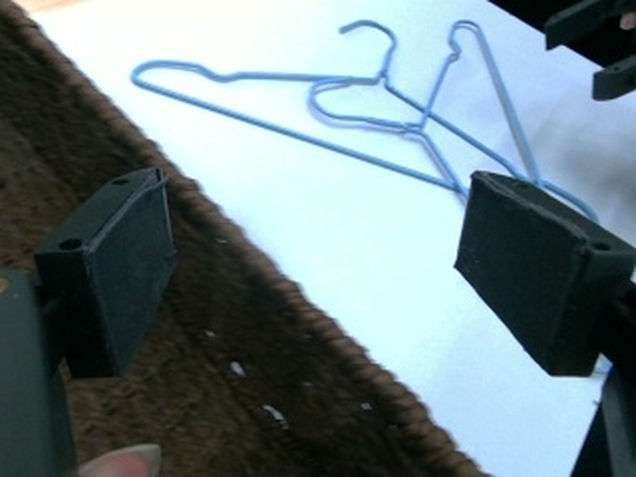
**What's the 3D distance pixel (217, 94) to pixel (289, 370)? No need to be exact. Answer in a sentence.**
In the real scene, pixel (217, 94) and pixel (289, 370) are separated by 26 centimeters, point to point.

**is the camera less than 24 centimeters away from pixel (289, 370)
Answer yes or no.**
Yes

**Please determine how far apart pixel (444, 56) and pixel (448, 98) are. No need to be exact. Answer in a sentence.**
Taking depth into account, pixel (444, 56) and pixel (448, 98) are 7 centimeters apart.

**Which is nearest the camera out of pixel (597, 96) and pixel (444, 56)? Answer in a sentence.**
The nearer to the camera, of pixel (597, 96) and pixel (444, 56), is pixel (597, 96).

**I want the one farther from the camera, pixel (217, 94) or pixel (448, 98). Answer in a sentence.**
Comparing pixel (217, 94) with pixel (448, 98), the object at greater depth is pixel (448, 98).

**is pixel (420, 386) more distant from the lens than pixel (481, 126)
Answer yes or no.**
No

